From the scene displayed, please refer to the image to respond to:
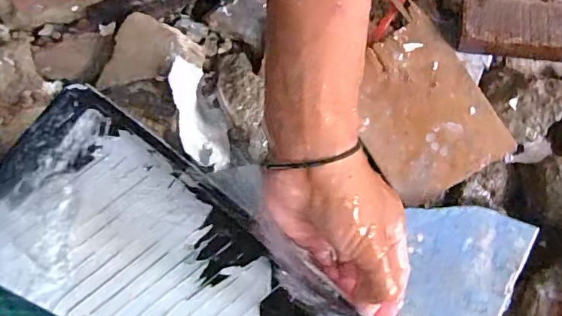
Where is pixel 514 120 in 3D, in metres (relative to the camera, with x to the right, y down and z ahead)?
(0.214, -0.034, 0.424)

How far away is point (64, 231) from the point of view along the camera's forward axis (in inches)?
16.35

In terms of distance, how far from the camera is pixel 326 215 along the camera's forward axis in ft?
0.943

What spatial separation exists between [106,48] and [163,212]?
0.586 ft

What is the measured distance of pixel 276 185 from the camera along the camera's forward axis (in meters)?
0.295

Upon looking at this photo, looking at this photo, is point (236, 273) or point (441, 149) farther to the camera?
point (441, 149)

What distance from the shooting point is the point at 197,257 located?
1.302ft

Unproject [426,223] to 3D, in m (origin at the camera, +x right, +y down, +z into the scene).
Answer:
(0.122, 0.054, 0.405)

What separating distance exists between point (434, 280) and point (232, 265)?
160 millimetres

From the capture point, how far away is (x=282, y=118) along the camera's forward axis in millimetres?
285

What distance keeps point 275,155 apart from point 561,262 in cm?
27.2

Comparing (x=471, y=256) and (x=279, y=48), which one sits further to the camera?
(x=471, y=256)

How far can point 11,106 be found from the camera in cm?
47.1

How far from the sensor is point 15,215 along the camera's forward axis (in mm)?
414

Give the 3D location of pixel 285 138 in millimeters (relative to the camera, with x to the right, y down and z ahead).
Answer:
(3, -12, 287)

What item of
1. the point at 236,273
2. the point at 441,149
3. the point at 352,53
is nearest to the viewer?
the point at 352,53

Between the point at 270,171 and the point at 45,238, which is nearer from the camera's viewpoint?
the point at 270,171

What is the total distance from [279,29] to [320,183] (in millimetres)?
91

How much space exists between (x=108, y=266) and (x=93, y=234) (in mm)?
29

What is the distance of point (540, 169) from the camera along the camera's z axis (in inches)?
16.68

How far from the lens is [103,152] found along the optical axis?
0.424 meters

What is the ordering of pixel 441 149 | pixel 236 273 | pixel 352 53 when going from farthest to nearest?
pixel 441 149 > pixel 236 273 > pixel 352 53
